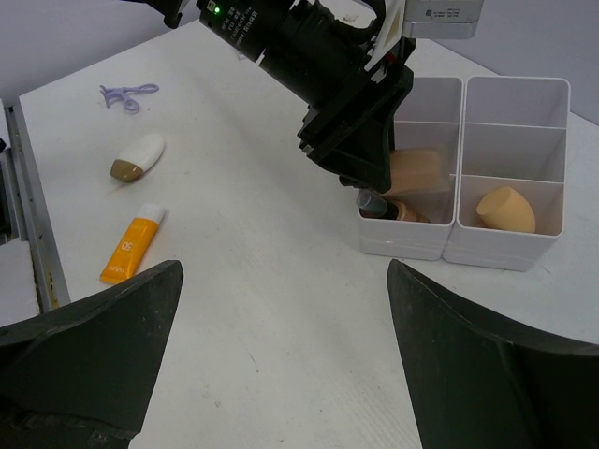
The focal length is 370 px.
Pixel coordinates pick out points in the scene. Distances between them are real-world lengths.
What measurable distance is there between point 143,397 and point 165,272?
4.2cm

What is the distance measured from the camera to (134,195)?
1.753 ft

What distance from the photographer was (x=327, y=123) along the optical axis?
0.272m

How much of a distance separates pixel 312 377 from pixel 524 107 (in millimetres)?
349

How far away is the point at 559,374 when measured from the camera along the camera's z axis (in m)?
0.053

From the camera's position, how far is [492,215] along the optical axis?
1.116ft

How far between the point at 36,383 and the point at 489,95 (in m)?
0.429

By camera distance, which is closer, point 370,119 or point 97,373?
point 97,373

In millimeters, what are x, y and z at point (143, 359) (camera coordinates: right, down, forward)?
(-49, 41, 115)

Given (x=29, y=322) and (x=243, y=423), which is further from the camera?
(x=243, y=423)

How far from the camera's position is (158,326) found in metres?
0.126

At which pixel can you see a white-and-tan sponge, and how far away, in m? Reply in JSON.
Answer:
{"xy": [138, 154], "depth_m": 0.552}

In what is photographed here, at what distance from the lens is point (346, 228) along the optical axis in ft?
1.480

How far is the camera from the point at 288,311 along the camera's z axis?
1.309ft

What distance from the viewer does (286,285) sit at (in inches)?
16.42

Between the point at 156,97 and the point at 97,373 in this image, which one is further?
the point at 156,97

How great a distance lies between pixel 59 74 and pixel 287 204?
66.5 cm

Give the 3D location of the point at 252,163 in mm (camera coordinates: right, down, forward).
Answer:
(-70, -98, 538)
